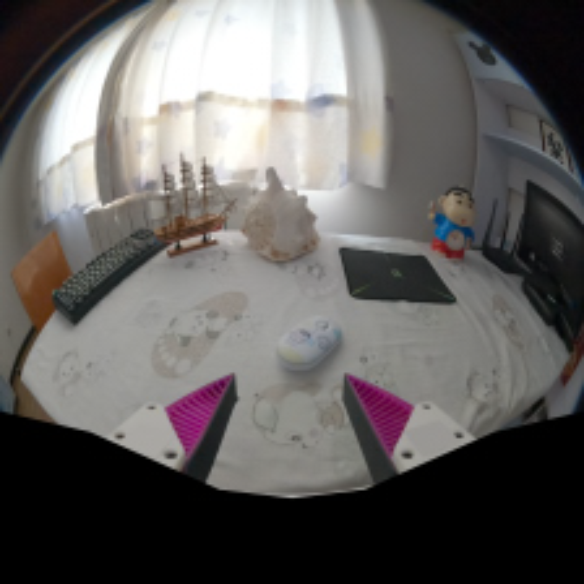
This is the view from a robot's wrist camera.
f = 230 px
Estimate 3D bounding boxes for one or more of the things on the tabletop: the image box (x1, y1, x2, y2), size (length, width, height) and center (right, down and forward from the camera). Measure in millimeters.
1. white computer mouse: [276, 315, 342, 370]; [95, 54, 23]; [24, 68, 290] mm

